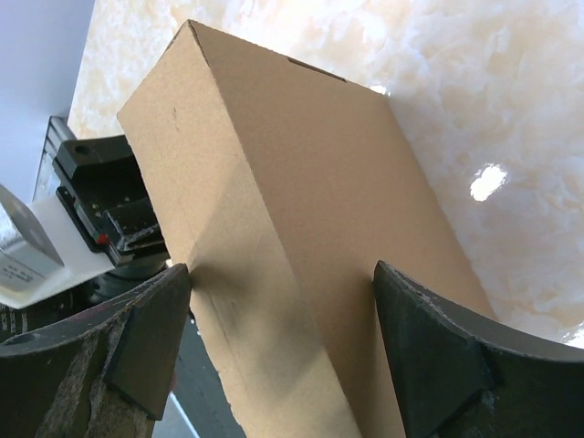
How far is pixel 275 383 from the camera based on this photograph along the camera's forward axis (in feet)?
0.42

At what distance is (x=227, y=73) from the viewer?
0.425 feet

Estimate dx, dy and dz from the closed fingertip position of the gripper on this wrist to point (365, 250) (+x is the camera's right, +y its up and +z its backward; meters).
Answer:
(0.035, 0.008, -0.005)

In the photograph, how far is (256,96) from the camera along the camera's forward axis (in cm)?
13.8

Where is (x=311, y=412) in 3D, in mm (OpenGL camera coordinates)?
(7, -64, -119)

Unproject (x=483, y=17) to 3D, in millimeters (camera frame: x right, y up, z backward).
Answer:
(127, 136, -235)

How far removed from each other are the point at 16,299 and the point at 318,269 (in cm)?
15.8

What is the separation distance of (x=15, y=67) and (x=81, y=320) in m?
0.67

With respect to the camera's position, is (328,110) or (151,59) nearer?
(328,110)

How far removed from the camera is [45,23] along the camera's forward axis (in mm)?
548

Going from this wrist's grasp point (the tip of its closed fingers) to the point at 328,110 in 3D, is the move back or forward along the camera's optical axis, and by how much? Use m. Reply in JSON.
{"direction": "forward", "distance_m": 0.034}

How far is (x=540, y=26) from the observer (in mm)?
218

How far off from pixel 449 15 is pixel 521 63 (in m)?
0.06

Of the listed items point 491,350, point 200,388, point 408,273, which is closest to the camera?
point 491,350

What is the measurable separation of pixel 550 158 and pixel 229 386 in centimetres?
22.8

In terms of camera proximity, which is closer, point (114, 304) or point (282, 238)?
point (114, 304)

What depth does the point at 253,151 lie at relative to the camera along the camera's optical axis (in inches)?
4.85

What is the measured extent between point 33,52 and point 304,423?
0.69 metres

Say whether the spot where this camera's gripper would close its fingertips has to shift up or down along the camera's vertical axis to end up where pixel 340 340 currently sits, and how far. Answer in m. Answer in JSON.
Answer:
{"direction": "down", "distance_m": 0.019}

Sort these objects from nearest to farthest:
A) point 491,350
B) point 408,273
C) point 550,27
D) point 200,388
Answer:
point 491,350
point 408,273
point 550,27
point 200,388

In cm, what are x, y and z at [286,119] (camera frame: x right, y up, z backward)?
(-0.2, 4.2, -14.8)

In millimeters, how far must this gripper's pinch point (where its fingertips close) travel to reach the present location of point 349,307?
33

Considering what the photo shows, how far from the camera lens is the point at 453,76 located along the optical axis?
24.9cm

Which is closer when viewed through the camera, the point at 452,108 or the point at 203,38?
the point at 203,38

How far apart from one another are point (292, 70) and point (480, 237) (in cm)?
17.5

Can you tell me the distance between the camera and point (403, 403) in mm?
112

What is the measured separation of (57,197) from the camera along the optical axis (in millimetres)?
207
